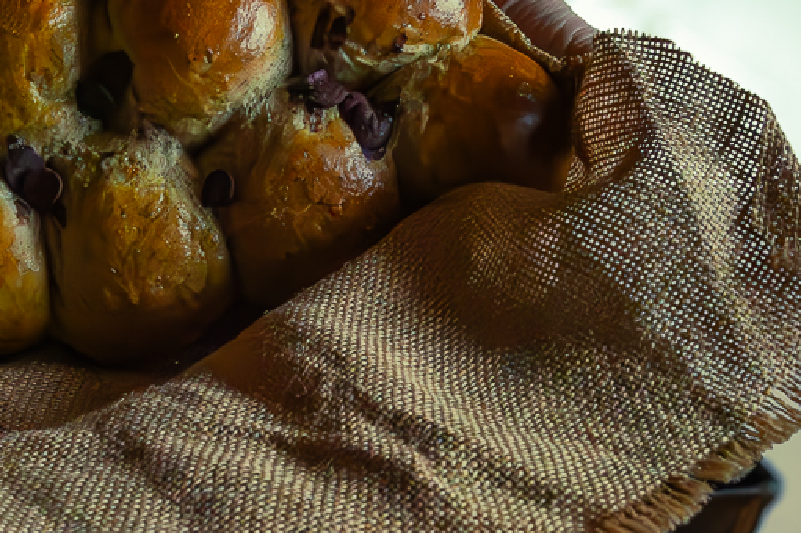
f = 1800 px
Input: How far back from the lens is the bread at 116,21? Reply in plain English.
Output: Looking through the camera, the bread at 116,21 is about 20.2 inches away.
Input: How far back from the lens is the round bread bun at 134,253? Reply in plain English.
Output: Looking through the camera, the round bread bun at 134,253 is about 19.9 inches away.
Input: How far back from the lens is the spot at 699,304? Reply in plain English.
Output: Looking through the camera, the spot at 699,304 is about 18.1 inches away.
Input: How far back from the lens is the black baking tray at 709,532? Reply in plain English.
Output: Looking through the camera, the black baking tray at 709,532 is about 18.2 inches away.
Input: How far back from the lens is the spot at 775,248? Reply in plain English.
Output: Looking through the camera, the spot at 775,248 is about 18.5 inches away.
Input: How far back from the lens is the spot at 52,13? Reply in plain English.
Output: Looking through the camera, the spot at 52,13 is about 20.2 inches away.
